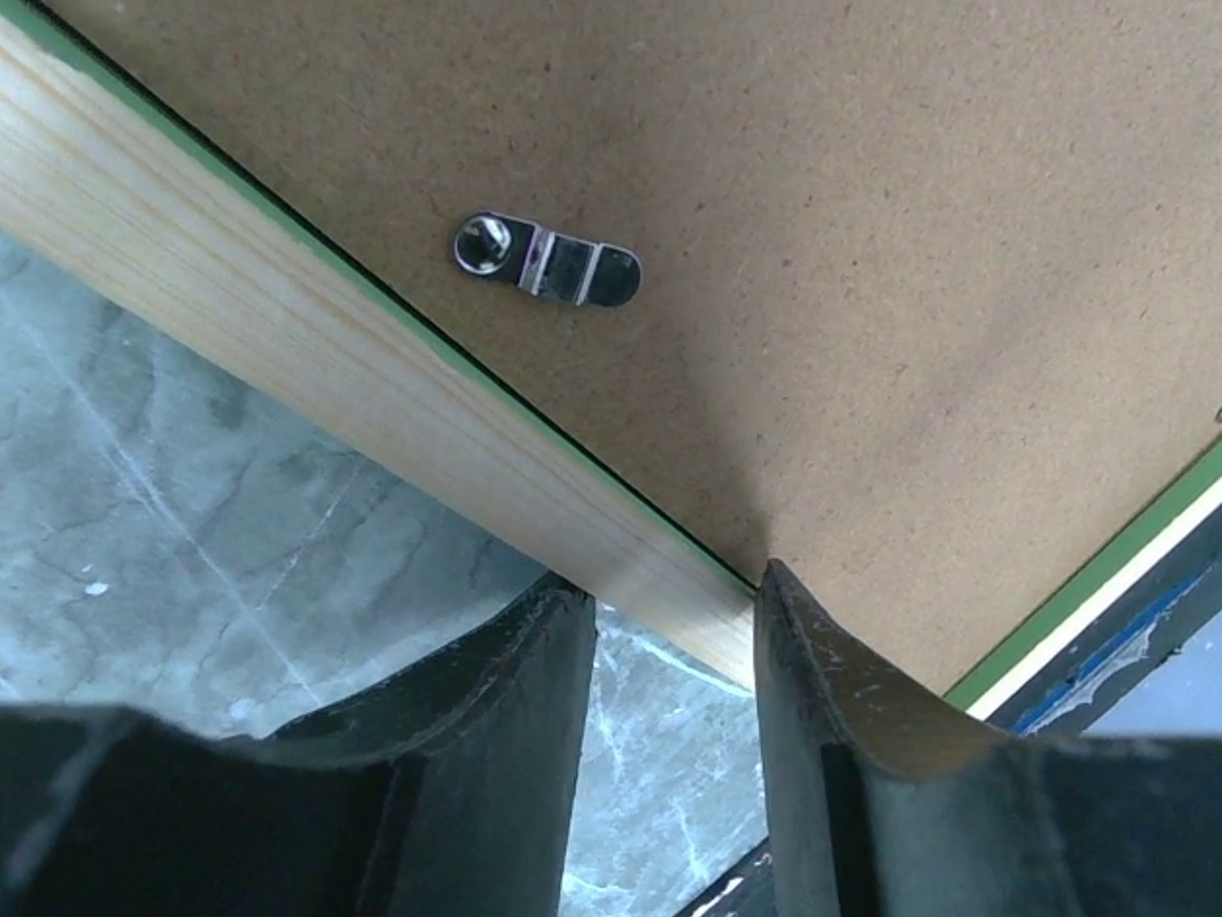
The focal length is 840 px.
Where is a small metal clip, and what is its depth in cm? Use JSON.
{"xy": [575, 271], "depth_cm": 11.0}
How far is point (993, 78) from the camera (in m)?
0.124
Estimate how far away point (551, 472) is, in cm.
12.6
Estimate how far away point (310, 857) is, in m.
0.051
